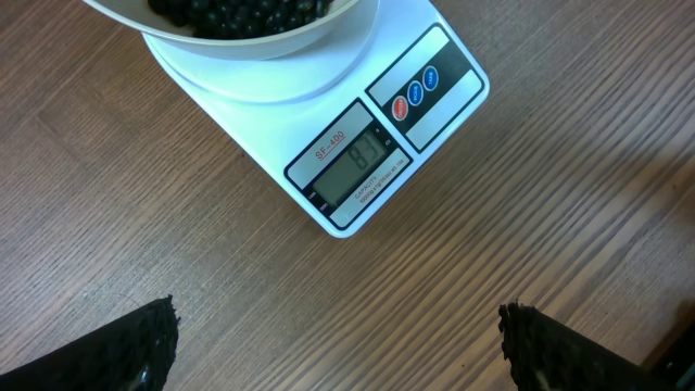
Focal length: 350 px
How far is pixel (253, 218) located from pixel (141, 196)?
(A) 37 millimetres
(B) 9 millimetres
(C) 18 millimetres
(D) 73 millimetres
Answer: D
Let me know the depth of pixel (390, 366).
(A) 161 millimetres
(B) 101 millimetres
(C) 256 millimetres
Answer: C
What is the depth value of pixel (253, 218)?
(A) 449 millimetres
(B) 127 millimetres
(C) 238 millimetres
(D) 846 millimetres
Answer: C
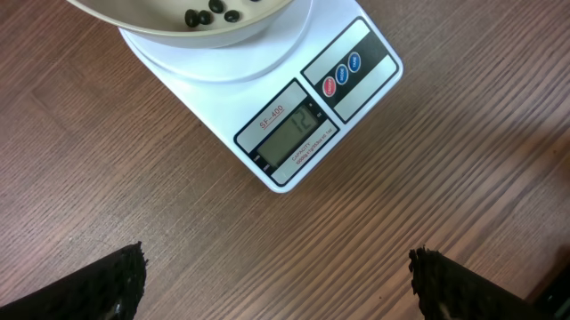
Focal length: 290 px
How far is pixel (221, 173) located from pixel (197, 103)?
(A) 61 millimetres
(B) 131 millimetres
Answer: A
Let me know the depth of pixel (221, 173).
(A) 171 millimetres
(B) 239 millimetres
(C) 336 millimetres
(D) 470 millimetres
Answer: B
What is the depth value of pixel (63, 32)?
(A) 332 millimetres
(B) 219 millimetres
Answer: B
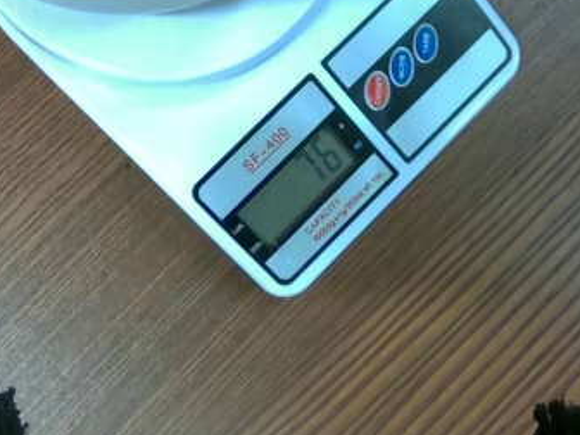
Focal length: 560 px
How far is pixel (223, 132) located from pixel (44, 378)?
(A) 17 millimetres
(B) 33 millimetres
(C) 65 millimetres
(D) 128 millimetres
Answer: D
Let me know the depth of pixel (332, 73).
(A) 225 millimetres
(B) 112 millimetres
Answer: A
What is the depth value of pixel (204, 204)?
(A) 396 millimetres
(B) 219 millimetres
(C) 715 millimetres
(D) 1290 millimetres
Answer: B
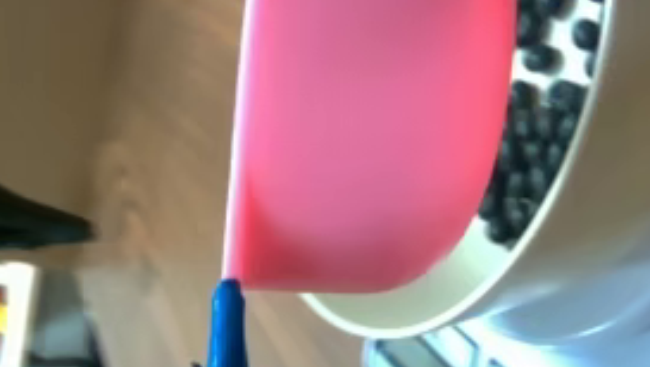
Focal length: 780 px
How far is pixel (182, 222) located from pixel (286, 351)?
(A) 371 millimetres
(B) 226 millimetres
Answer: B
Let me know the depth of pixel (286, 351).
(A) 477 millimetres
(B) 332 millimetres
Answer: A
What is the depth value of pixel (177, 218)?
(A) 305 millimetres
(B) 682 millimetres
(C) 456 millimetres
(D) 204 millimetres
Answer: B
